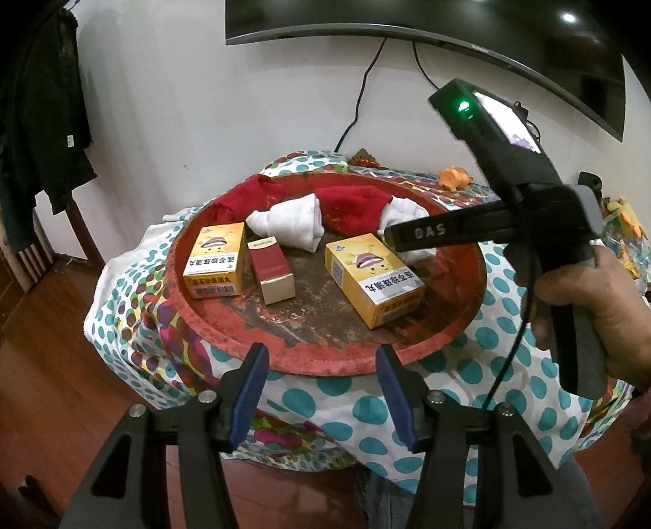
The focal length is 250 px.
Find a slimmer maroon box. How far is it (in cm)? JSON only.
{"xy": [272, 270], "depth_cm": 20.5}
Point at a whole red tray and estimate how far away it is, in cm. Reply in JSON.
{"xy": [315, 333], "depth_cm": 19.5}
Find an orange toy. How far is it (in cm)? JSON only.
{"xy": [455, 179], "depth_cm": 41.2}
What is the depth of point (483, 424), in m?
0.061
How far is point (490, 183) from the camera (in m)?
0.102
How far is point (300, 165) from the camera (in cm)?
44.7
